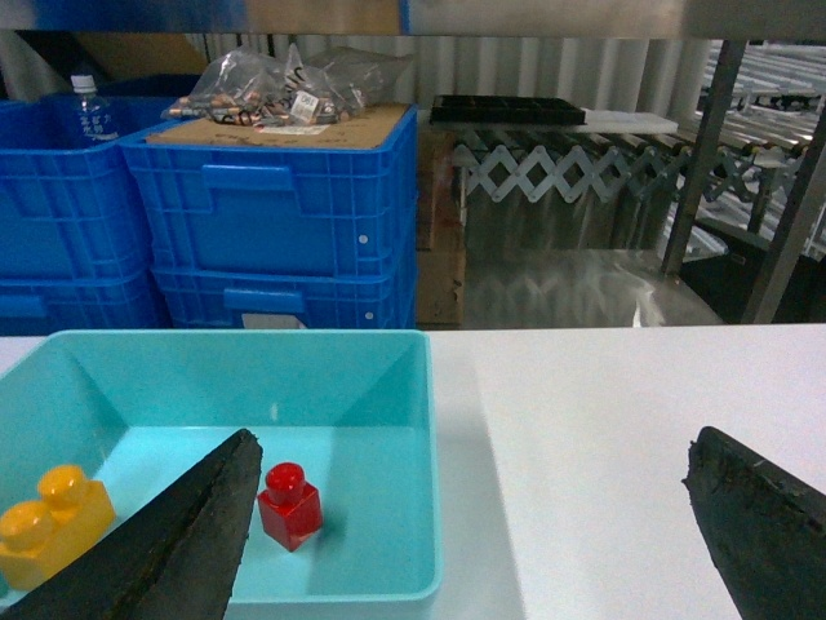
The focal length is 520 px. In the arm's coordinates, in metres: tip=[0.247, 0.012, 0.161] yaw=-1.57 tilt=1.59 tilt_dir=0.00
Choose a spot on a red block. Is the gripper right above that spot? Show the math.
Red block: pixel (288, 504)
Where the gripper would land: below the image
Gap right in the image ≈ -0.099 m
Gap up in the image ≈ 0.169 m
Image right, in the arm's axes = (cos(yaw), sin(yaw)) = (cos(-1.57), sin(-1.57)) = (0.001, -1.000)
Image up, in the arm's axes = (-sin(yaw), cos(yaw)) = (1.000, 0.001)
Move = gap right · image right + gap up · image up = -0.099 · (0.001, -1.000) + 0.169 · (1.000, 0.001) = (0.169, 0.099) m
Goal = tip + move = (0.247, 0.012) + (0.169, 0.099) = (0.416, 0.111) m
Distance to move = √(0.169² + 0.099²) = 0.196 m
Lined up (within 0.02 m)? 0.196 ≥ 0.02, so no
